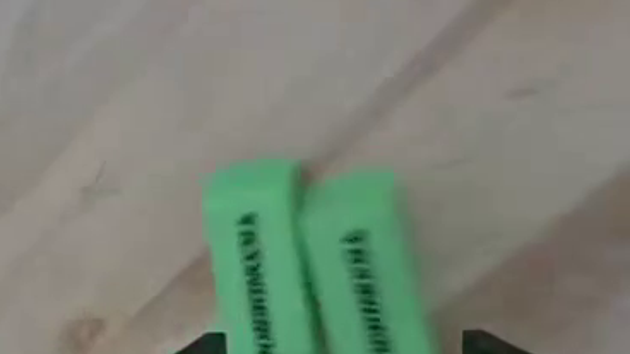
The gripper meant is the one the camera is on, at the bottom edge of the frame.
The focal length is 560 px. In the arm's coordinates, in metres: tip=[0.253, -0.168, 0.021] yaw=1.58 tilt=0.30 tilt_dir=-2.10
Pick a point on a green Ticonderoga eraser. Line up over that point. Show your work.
Green Ticonderoga eraser: pixel (355, 230)
Going straight down, the gripper lands at: (352, 325)
Error right in the image ≈ 0.001 m
Error up in the image ≈ 0.022 m
Image right, in the arm's axes = (cos(yaw), sin(yaw)) = (cos(1.58), sin(1.58)) = (-0.009, 1.000)
Image up, in the arm's axes = (-sin(yaw), cos(yaw)) = (-1.000, -0.009)
Move = error right · image right + error up · image up = 0.001 · (-0.009, 1.000) + 0.022 · (-1.000, -0.009) = (-0.022, 0.001) m
Target = tip + move = (0.253, -0.168) + (-0.022, 0.001) = (0.231, -0.167) m
Distance to move = √((-0.022)² + 0.001²) = 0.022 m
Lined up before the move (within 0.02 m)? 0.022 ≥ 0.02, so no
